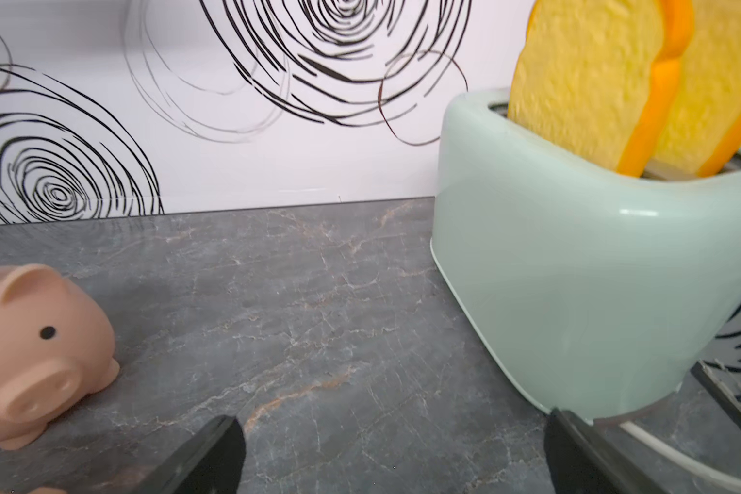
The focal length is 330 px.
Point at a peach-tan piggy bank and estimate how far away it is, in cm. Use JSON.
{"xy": [25, 335], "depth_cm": 20.1}
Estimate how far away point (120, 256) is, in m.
0.396
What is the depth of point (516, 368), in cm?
22.8
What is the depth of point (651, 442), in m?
0.207
